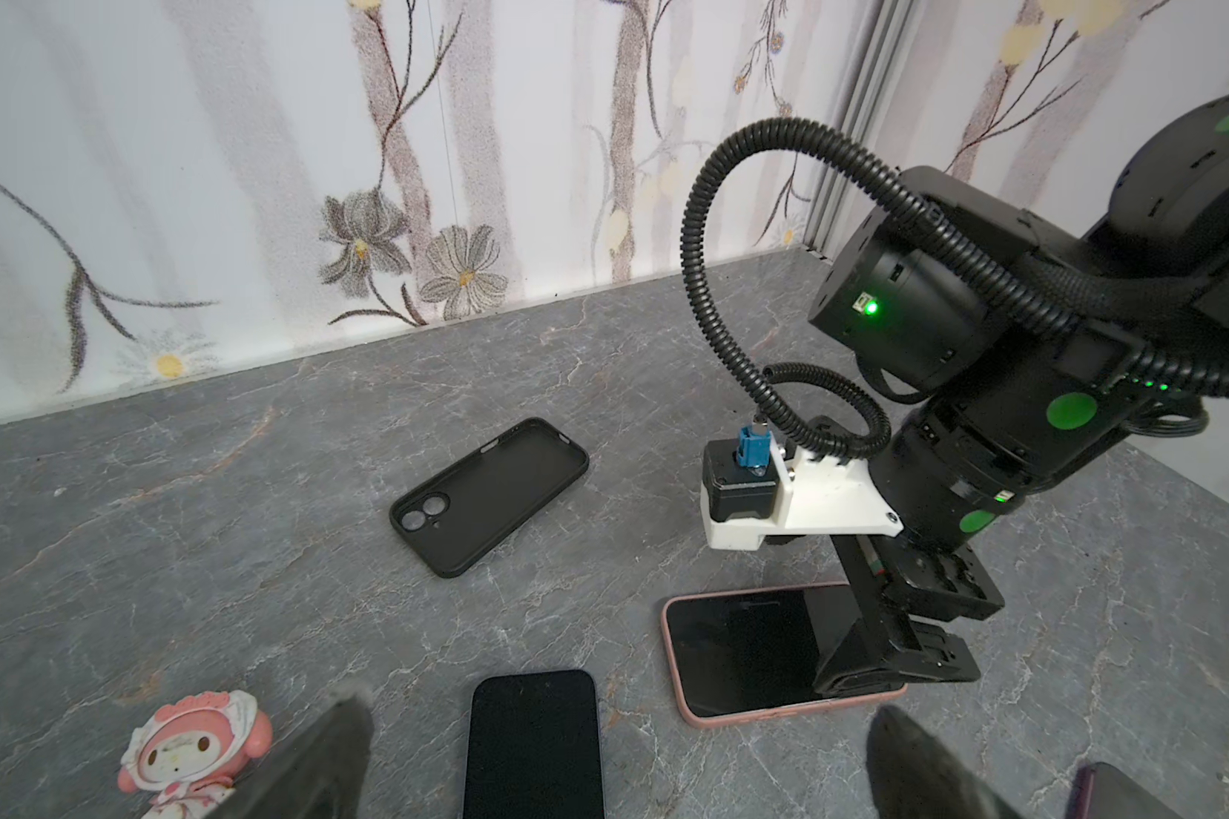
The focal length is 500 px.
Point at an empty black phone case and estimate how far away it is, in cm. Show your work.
Pixel: (489, 497)
Endpoints: (413, 550), (559, 431)
Apparent size = sqrt((559 - 413)**2 + (550 - 431)**2) = 188 px
Real size ~ 15.0 cm
Depth = focal length * real size / apparent size = 500 * 15.0 / 188 = 39.9 cm
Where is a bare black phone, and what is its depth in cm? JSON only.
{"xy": [532, 778], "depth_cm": 25.5}
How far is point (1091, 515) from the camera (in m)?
0.442
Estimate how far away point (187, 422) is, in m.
0.409
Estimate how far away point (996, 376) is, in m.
0.204
